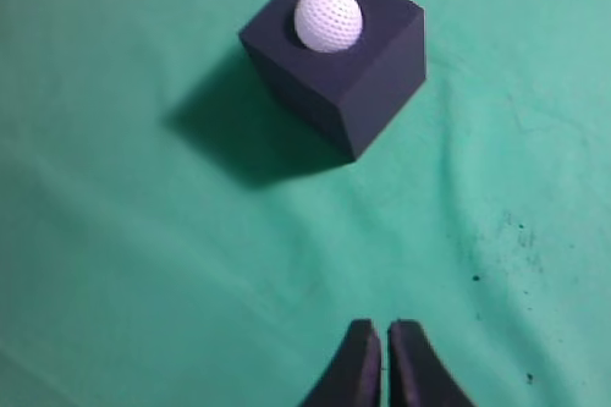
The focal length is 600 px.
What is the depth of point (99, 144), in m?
0.45
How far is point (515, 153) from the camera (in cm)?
41.8
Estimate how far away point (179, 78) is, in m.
0.47
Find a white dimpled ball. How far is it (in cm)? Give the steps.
Pixel: (328, 16)
Edge pixels: (295, 18), (362, 18)
Span in pixels = 362 - 295 = 67 px
Physical span: about 4.0 cm
Depth = focal length * physical span / span in pixels = 600 * 4.0 / 67 = 35.8 cm
